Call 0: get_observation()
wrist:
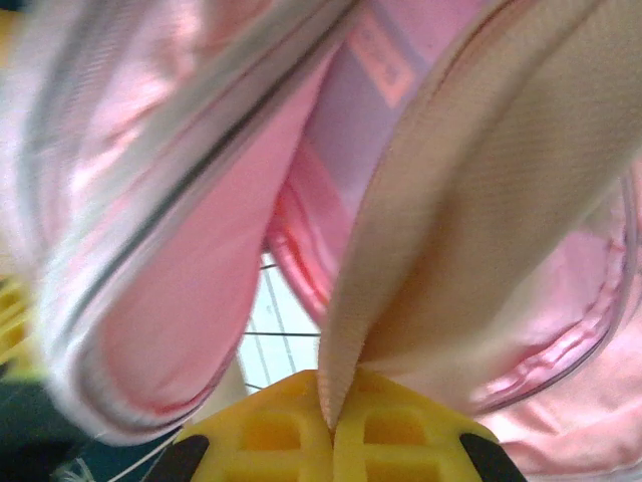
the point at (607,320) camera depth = 20.5 cm
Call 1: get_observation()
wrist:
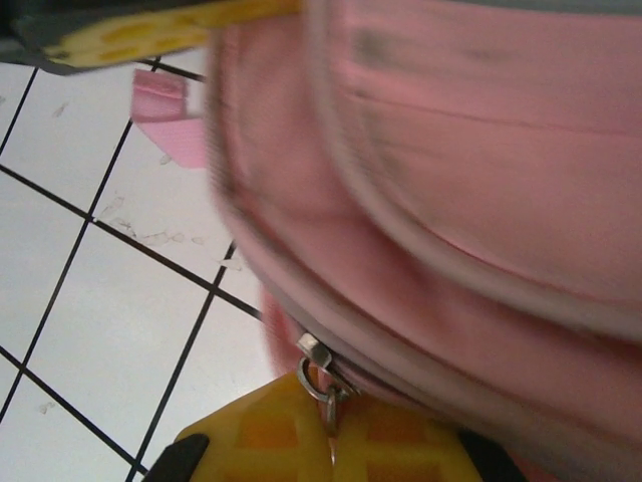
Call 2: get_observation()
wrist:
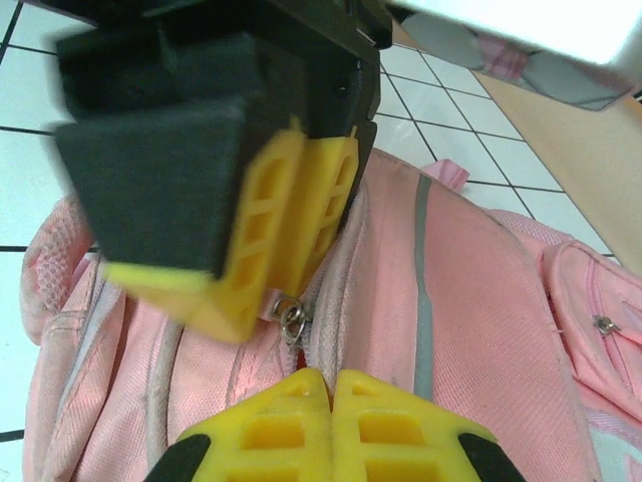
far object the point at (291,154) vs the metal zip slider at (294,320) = The metal zip slider at (294,320)
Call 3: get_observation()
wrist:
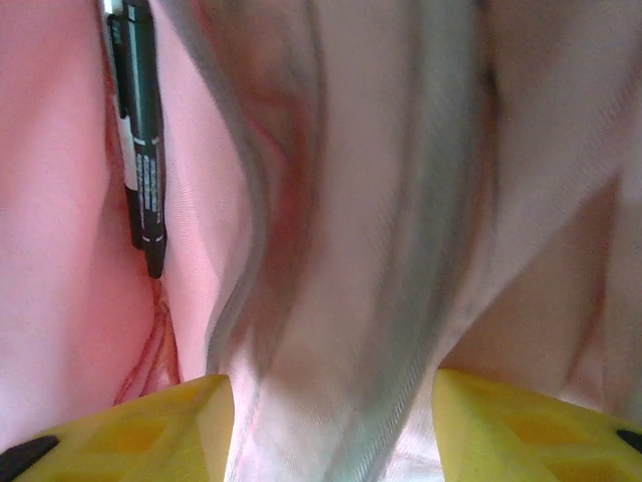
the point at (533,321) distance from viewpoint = 8.3 cm
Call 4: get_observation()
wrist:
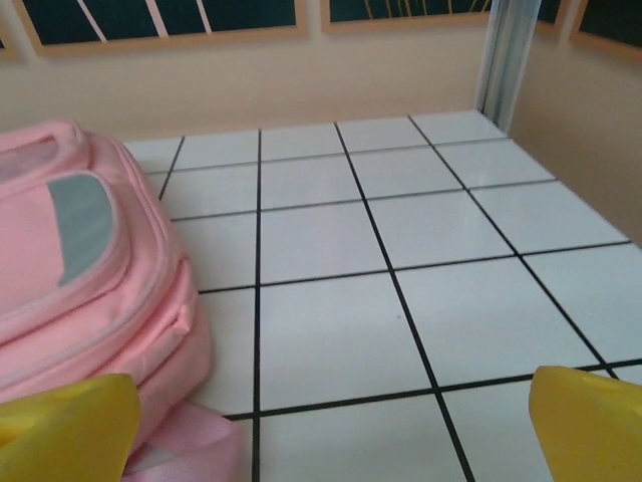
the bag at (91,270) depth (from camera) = 19.3 cm
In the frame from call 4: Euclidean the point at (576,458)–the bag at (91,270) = 20.2 cm
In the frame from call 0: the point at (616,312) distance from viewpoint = 20.4 cm
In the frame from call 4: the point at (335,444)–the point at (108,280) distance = 14.0 cm
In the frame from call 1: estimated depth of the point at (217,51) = 9.1 cm
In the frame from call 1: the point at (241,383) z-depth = 18.9 cm
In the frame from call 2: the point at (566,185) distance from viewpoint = 52.1 cm
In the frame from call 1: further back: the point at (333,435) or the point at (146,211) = The point at (146,211)
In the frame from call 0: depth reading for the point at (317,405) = 7.3 cm
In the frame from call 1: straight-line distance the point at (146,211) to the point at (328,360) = 17.5 cm
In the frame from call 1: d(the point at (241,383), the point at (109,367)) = 8.3 cm
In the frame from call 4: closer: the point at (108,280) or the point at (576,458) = The point at (576,458)
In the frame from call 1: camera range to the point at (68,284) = 23.4 cm
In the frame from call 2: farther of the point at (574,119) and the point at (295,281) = The point at (574,119)
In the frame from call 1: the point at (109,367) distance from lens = 21.6 cm
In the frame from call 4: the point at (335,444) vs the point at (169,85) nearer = The point at (335,444)
